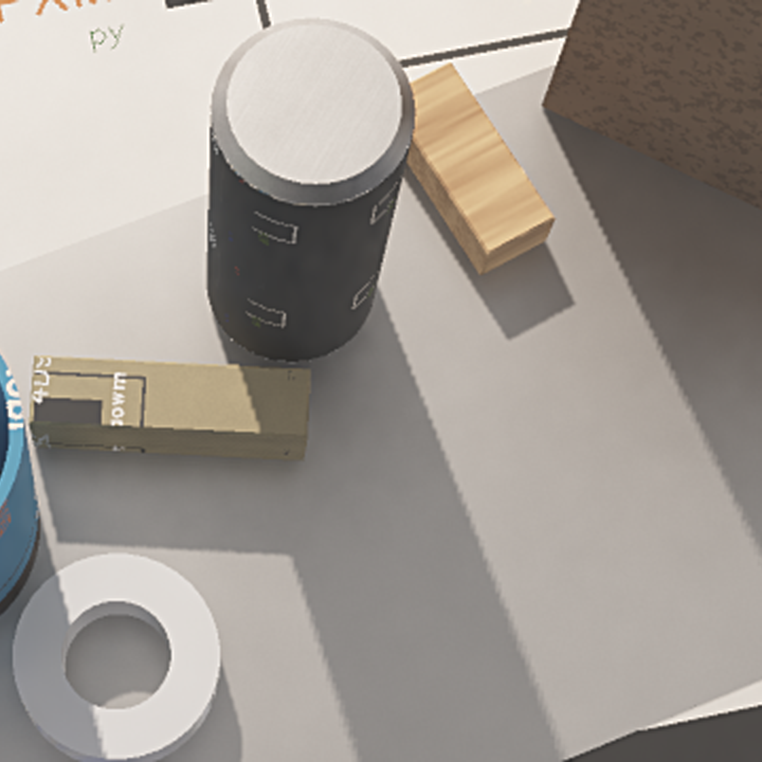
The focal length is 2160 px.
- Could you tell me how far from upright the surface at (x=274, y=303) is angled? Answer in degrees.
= 0
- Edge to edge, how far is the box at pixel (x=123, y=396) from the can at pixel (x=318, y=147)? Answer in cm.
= 0.9
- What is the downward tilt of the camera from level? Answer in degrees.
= 71
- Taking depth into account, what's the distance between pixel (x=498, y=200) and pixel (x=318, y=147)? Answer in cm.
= 13.5
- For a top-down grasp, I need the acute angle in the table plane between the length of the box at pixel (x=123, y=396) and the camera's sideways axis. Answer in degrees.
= 1
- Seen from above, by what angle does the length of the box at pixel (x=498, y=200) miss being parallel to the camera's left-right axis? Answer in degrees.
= 59
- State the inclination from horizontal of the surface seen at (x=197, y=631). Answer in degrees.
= 0
